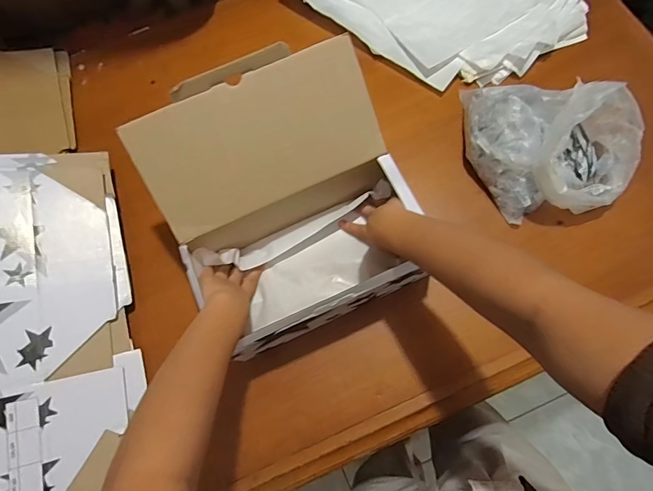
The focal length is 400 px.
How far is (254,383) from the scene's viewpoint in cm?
52.9

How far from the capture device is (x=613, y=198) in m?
0.541

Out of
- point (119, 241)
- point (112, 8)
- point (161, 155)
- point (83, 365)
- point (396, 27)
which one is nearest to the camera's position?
point (161, 155)

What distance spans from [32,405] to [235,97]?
0.429m

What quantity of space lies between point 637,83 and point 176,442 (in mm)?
843

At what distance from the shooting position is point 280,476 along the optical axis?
19.69 inches

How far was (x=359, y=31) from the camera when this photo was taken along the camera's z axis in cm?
66.6

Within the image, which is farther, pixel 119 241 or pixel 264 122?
pixel 119 241

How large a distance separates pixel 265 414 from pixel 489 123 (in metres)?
0.492

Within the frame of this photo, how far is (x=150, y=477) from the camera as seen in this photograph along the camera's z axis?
25.2cm

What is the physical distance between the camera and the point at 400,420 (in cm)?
50.7

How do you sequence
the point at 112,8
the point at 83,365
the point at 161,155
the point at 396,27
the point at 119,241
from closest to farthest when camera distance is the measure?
the point at 161,155 < the point at 83,365 < the point at 119,241 < the point at 396,27 < the point at 112,8

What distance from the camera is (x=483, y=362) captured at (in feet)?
1.707

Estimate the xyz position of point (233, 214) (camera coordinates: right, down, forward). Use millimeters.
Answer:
(-116, -39, 503)

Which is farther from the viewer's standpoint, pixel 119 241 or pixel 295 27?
pixel 295 27

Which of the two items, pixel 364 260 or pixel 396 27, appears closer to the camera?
pixel 364 260

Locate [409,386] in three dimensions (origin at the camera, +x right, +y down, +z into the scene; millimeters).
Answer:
(106, 180, 514)

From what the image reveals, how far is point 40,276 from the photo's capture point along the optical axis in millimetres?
511

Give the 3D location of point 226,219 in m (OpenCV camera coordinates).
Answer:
(-0.124, -0.032, 0.502)

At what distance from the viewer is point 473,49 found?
625 mm

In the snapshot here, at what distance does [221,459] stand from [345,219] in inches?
13.94

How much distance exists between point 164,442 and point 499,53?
66.7 centimetres

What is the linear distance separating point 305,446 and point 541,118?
522mm
